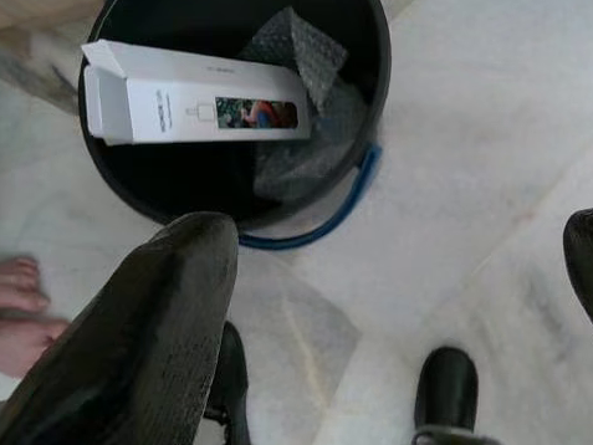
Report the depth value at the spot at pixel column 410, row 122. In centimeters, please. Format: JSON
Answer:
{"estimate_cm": 64.3}
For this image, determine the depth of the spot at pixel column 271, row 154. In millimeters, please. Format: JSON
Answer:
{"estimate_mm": 651}
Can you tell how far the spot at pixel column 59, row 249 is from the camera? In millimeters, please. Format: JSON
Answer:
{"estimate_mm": 806}
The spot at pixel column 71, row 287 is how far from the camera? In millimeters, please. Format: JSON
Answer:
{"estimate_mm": 788}
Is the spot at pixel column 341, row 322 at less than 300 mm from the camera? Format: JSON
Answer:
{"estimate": false}
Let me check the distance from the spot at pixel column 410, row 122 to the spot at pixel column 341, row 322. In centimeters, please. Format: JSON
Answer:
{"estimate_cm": 27.6}
